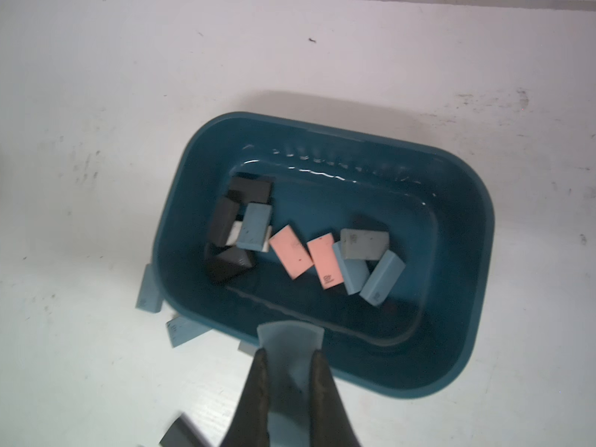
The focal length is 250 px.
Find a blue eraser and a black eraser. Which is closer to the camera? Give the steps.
Blue eraser: at (390, 267), depth ~ 21.5 cm
Black eraser: at (233, 261), depth ~ 24.5 cm
Depths: 21.5 < 24.5
Closer: blue eraser
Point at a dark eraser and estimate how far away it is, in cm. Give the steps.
Location: (226, 208)
Edge pixels: (213, 243), (230, 199)
Apparent size = sqrt((230 - 213)**2 + (243 - 199)**2) = 47 px
Actual size ~ 4.5 cm
Distance from the camera = focal length * actual size / apparent size = 250 * 4.5 / 47 = 23.9 cm
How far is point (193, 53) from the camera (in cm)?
31.9
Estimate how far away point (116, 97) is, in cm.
32.8
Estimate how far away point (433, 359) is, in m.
0.177
